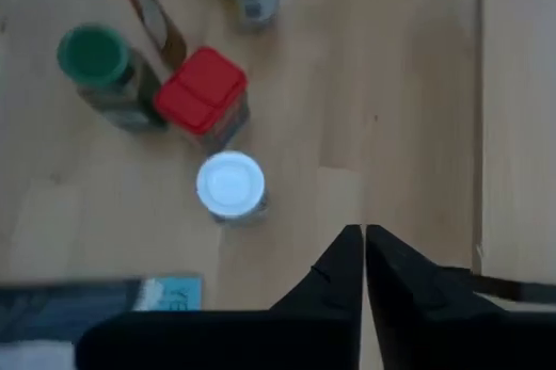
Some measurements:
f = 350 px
Is the arm lined up on the pale lid, give or take 0.038 m?
(A) No
(B) Yes
A
Is the red-lidded tin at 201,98 left or right of the robot hand?
(A) right
(B) left
B
Before approaching the jar at 110,73, how far must I move horizontally and vertically to be lined up?
(A) left: 0.160 m, up: 0.042 m
(B) right: 0.160 m, up: 0.042 m
(C) right: 0.160 m, down: 0.042 m
(D) left: 0.160 m, down: 0.042 m
A
please estimate depth for the pale lid
(A) 0.678 m
(B) 0.397 m
(C) 0.233 m
C
Please tell me how far I should go up or down in the gripper's own frame to center on the red-lidded tin.
(A) down: 0.021 m
(B) up: 0.021 m
B
